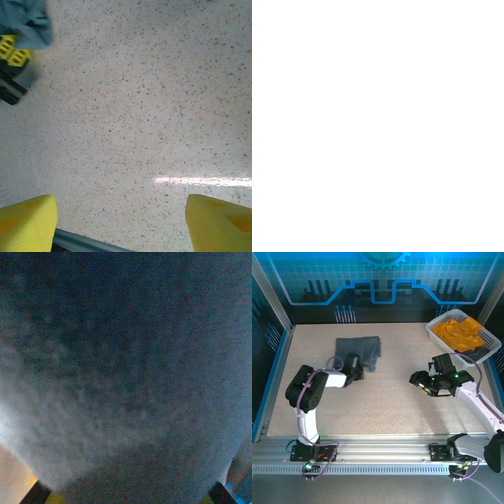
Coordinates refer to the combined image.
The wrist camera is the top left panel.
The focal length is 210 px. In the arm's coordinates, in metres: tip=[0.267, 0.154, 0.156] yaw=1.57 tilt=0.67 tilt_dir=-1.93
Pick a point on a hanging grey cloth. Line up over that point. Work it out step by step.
Hanging grey cloth: at (7, 19)
Going straight down, the gripper lands at: (207, 133)
Offset right in the image ≈ -0.292 m
Offset up in the image ≈ 0.148 m
Image right, in the arm's axes = (cos(yaw), sin(yaw)) = (cos(1.57), sin(1.57)) = (0.001, 1.000)
Image up, in the arm's axes = (-sin(yaw), cos(yaw)) = (-1.000, 0.001)
Move = offset right × image right + offset up × image up = -0.292 × (0.001, 1.000) + 0.148 × (-1.000, 0.001) = (-0.148, -0.292) m
New position = tip + move = (0.267, 0.154) + (-0.148, -0.292) = (0.119, -0.138) m
Distance to move = √((-0.148)² + (-0.292)²) = 0.327 m
Lined up before the move (within 0.02 m)? 0.327 ≥ 0.02, so no
